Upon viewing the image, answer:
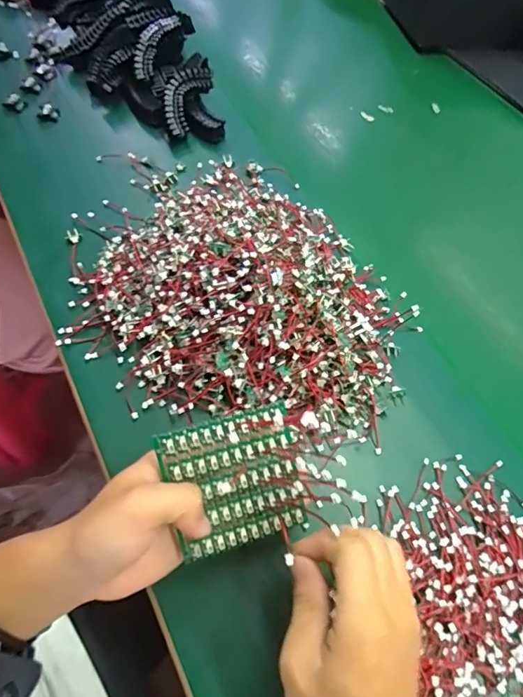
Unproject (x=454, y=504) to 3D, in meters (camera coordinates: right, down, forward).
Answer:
(0.148, 0.118, 0.349)

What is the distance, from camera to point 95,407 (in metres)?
0.385

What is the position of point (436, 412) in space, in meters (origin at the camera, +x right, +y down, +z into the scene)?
(0.249, 0.090, 0.644)

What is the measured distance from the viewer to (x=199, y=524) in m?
0.276

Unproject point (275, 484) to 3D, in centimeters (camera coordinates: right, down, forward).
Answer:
(1.0, 8.8, 30.3)

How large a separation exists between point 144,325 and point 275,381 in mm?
126

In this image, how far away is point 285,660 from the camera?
0.807ft

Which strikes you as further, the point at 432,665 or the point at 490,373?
the point at 490,373

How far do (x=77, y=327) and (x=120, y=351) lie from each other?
1.91 inches

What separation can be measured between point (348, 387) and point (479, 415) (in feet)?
1.126

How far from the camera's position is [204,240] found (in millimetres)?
404

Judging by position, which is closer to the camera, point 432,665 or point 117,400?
point 432,665

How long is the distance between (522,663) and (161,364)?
0.329 m

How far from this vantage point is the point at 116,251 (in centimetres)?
45.0

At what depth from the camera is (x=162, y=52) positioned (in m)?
0.563

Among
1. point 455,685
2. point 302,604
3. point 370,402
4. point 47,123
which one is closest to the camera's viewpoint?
point 302,604

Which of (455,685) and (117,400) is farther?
(117,400)

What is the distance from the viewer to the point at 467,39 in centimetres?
68.6

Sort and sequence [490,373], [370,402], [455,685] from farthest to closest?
[490,373] > [370,402] > [455,685]

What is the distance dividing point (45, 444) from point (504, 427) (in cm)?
102.0

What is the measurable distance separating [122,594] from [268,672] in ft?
0.353

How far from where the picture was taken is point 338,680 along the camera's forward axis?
0.225 meters

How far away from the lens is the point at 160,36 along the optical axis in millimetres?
556
